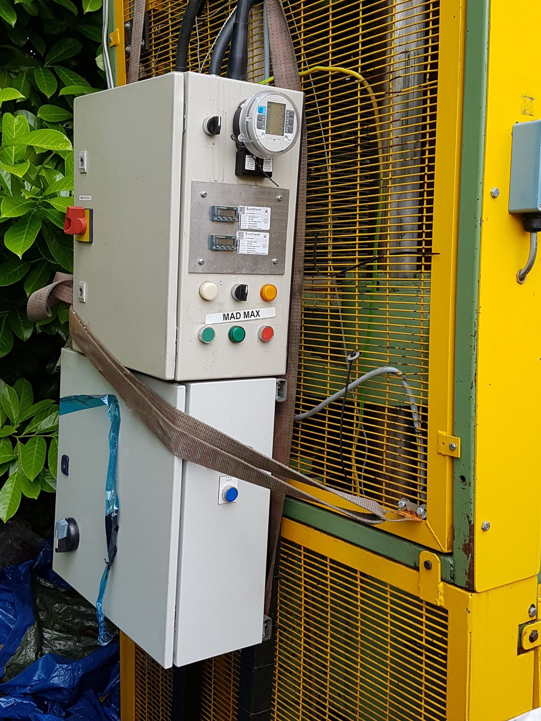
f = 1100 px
- Work out how far the beige control panel enclosure at (181, 231) is from the white electrical cabinet at (168, 518). (in metres)
- 0.49 m.
- Looking at this photo, what's the depth of the surface at (102, 405) in metres?
- 2.09 m.
- Estimate, in the real 3D scene, the distance from the surface at (315, 605) to the surface at (441, 534). (in metres)
- 0.36 m.
- Estimate the real-world distance between the surface at (393, 475) and the surface at (102, 405). (in metres)
- 0.61 m.
- How far does the camera sit from the white electrical cabinet at (168, 518) in metres?
- 1.87 m.
- Give the depth of the beige control panel enclosure relative to the camera. (in metres)
- 1.82 m.
- Estimate the camera's range to the surface at (441, 534). (in metres)
- 1.74 m.
